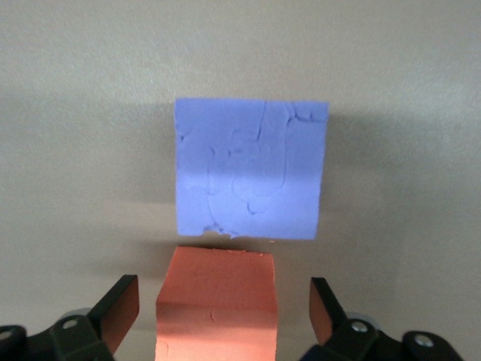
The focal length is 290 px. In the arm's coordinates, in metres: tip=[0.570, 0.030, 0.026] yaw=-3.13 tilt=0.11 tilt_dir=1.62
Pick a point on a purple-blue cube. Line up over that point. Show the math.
Purple-blue cube: at (250, 177)
Going straight down, the gripper lands at: (224, 293)
Gap right in the image: about 0.015 m
Gap up in the image: about 0.072 m
Image right, in the arm's axes = (cos(yaw), sin(yaw)) = (cos(-3.13), sin(-3.13)) = (-1.000, -0.012)
Image up, in the arm's axes = (-sin(yaw), cos(yaw)) = (0.012, -1.000)
Move = gap right * image right + gap up * image up = 0.015 * (-1.000, -0.012) + 0.072 * (0.012, -1.000) = (-0.014, -0.072) m
Goal = tip + move = (0.570, 0.030) + (-0.014, -0.072) = (0.556, -0.042) m
Length of the move = sqrt((-0.014)^2 + (-0.072)^2) = 0.073 m
Lined up before moving (within 0.02 m)? 0.073 >= 0.02, so no
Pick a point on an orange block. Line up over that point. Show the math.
Orange block: at (216, 304)
Going straight down, the gripper lands at: (224, 293)
Gap right in the image: about -0.002 m
Gap up in the image: about 0.010 m (measured in the arm's xy plane; from this camera angle, the point appears below the landing spot)
Image right, in the arm's axes = (cos(yaw), sin(yaw)) = (cos(-3.13), sin(-3.13)) = (-1.000, -0.012)
Image up, in the arm's axes = (-sin(yaw), cos(yaw)) = (0.012, -1.000)
Move = gap right * image right + gap up * image up = -0.002 * (-1.000, -0.012) + 0.010 * (0.012, -1.000) = (0.002, -0.010) m
Goal = tip + move = (0.570, 0.030) + (0.002, -0.010) = (0.572, 0.020) m
Length of the move = sqrt(0.002^2 + (-0.010)^2) = 0.010 m
Lined up before moving (within 0.02 m)? 0.010 < 0.02, so yes
